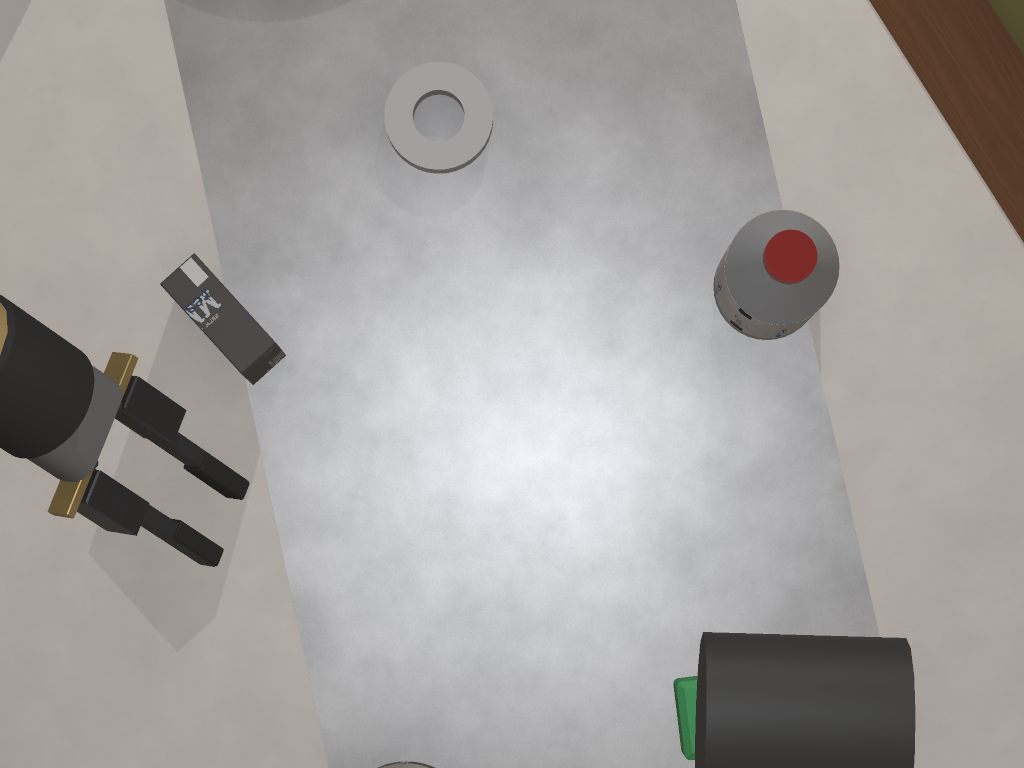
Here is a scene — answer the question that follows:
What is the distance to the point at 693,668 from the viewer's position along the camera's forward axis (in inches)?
81.93

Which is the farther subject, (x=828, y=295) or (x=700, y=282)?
(x=700, y=282)

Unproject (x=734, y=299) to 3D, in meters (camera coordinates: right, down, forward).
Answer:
(0.131, -0.050, 1.986)

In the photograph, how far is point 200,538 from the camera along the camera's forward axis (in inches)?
72.84

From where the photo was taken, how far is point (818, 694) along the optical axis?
1.660 metres

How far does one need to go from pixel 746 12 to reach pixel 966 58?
2.221 ft

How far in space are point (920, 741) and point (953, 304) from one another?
0.887ft

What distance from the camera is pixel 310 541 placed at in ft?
6.844

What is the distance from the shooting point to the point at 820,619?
2.083m

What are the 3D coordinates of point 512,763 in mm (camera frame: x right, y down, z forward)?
(0, 233, 2077)

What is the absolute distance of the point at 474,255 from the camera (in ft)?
6.885

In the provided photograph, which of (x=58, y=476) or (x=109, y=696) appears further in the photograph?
(x=109, y=696)

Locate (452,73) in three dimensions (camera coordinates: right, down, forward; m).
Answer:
(-0.037, -0.191, 2.087)

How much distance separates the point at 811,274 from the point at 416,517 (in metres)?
0.310

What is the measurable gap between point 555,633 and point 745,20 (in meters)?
0.399

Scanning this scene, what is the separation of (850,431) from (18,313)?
600mm

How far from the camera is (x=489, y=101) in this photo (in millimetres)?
2086

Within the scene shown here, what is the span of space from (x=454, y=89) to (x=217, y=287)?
0.670ft

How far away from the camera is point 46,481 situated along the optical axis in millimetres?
2089

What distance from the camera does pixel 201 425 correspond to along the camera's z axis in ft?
6.861

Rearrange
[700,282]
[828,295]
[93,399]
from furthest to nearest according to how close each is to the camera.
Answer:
1. [700,282]
2. [828,295]
3. [93,399]

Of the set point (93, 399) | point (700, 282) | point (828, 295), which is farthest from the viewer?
point (700, 282)
